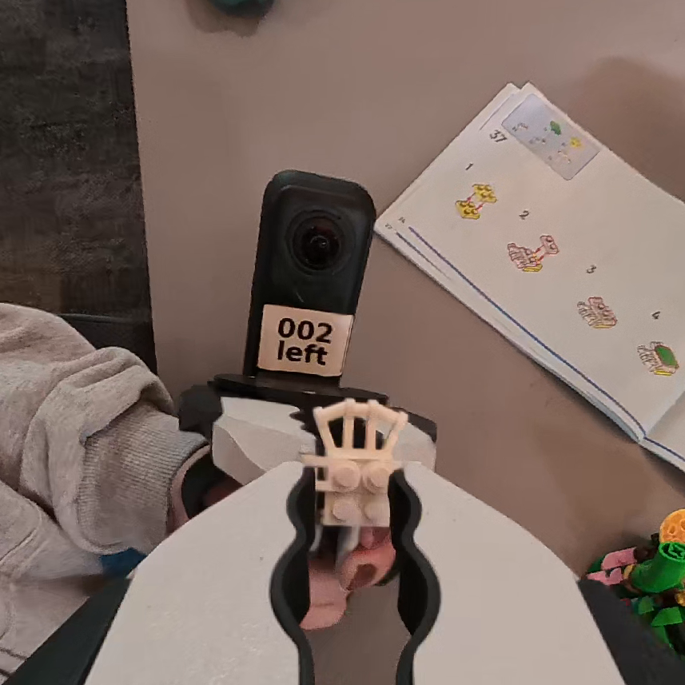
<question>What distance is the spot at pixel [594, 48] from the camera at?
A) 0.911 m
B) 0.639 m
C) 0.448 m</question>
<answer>C) 0.448 m</answer>
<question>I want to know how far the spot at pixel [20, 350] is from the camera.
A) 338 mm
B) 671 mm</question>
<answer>A) 338 mm</answer>
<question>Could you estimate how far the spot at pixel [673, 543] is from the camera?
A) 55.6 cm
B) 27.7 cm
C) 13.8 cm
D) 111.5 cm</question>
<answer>B) 27.7 cm</answer>
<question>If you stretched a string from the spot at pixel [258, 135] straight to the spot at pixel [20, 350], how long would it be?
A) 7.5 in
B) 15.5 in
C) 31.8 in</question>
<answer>A) 7.5 in</answer>
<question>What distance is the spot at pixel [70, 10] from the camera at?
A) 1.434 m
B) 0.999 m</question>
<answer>A) 1.434 m</answer>
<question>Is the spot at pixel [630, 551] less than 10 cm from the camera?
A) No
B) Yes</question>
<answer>A) No</answer>
